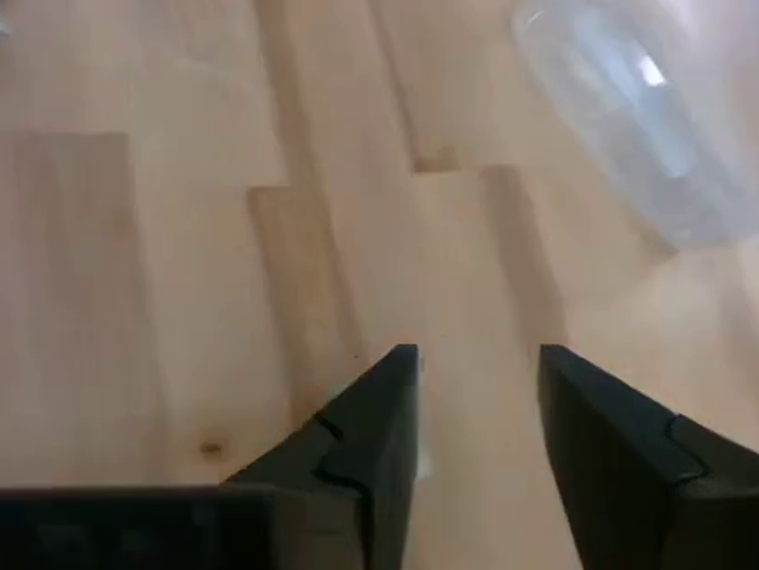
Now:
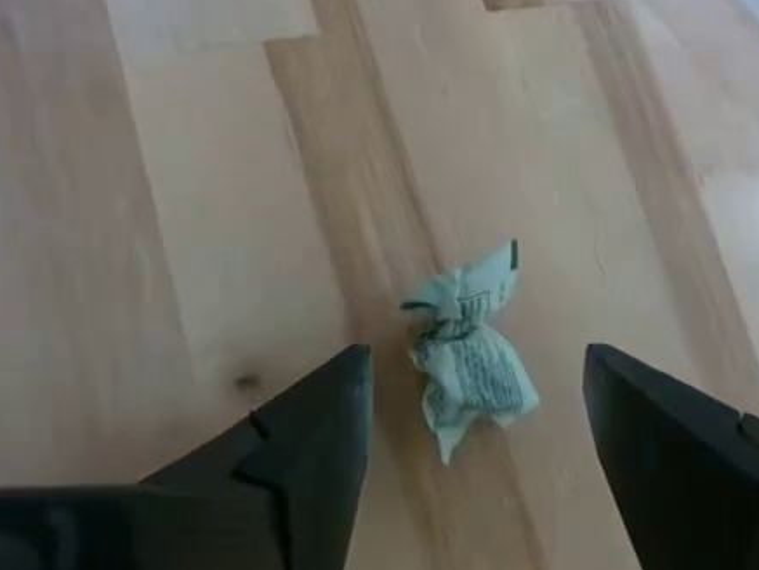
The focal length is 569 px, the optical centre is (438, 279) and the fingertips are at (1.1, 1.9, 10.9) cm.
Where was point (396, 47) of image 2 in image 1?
[345, 198]
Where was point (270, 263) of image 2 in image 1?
[235, 355]
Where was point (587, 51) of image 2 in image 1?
[490, 207]
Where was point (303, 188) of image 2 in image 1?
[265, 300]
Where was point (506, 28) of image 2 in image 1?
[428, 187]
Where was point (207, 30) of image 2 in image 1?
[205, 176]
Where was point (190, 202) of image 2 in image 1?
[179, 303]
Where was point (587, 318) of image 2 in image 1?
[473, 412]
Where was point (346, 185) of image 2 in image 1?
[298, 300]
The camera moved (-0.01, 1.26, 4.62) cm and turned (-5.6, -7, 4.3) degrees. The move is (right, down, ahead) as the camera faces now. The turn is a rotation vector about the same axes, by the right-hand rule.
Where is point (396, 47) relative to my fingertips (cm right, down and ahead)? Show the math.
Same point in image 1: (345, 198)
Lens distortion: small
Without the rotation = (345, 198) rotated by (5.6, 7, -4.3) degrees = (406, 146)
Parallax in y = 146 - 47 = 99 px
Pixels from centre = 146 - 279 = -133 px
Depth = (focal length · move down - pixels from centre · move ahead) / parallax = (569 · 1.26 - (-133) · 4.62) / 99 = (716.94 - (-614.46)) / 99 = 1331.4 / 99 = 13.4 cm
Right of the camera = (x - centre x) · depth / focal length = (396 - 438) · 13.4 / 569 = -1.0 cm
Down from the camera = (y - centre y) · depth / focal length = (47 - 279) · 13.4 / 569 = -5.5 cm
Offset = (right, down, depth) - fingertips = (-1.0, -5.5, 13.4) - (1.1, 1.9, 10.9) = (-2.1, -7.4, 2.5) cm
Would the fingertips close on that exact spot? no
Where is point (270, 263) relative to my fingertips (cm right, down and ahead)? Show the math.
Same point in image 1: (235, 355)
Lens distortion: small
Without the rotation = (235, 355) rotated by (5.6, 7, -4.3) degrees = (316, 309)
Parallax in x = 316 - 270 = 46 px
Pixels from centre = 316 - 438 = -122 px
Depth = (focal length · move right - pixels from centre · move ahead) / parallax = (569 · (-0.01) - (-122) · 4.62) / 46 = (-5.69 - (-563.64)) / 46 = 557.95 / 46 = 12.1 cm
Right of the camera = (x - centre x) · depth / focal length = (270 - 438) · 12.1 / 569 = -3.6 cm
Down from the camera = (y - centre y) · depth / focal length = (263 - 279) · 12.1 / 569 = -0.3 cm
Offset = (right, down, depth) - fingertips = (-3.6, -0.3, 12.1) - (1.1, 1.9, 10.9) = (-4.7, -2.2, 1.2) cm
Would the fingertips close on that exact spot? no
